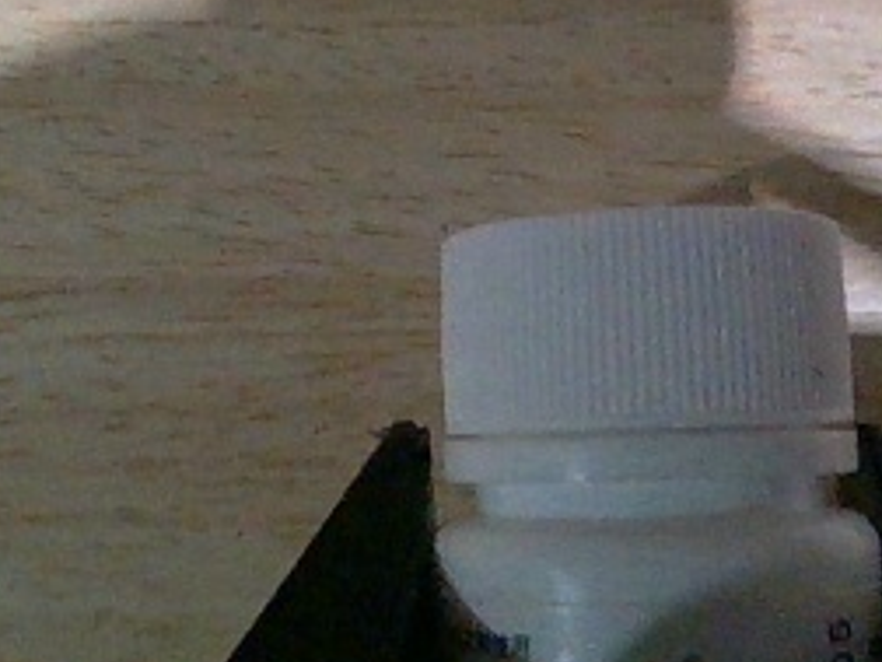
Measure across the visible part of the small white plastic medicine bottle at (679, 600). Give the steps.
Real size ≈ 2.6 cm
Edges: (442, 600), (880, 600)
Size in the image = 880 - 442 = 438 px
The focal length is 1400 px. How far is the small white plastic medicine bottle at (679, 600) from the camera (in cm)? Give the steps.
Distance = focal length × real size / size in the image = 1400 × 2.6 / 438 = 8.3 cm
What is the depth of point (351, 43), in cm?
12.0
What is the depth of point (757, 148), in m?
0.114
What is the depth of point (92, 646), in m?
0.115
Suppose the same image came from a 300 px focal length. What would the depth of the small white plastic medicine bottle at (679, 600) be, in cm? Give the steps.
Distance = focal length × real size / size in the image = 300 × 2.6 / 438 = 1.8 cm
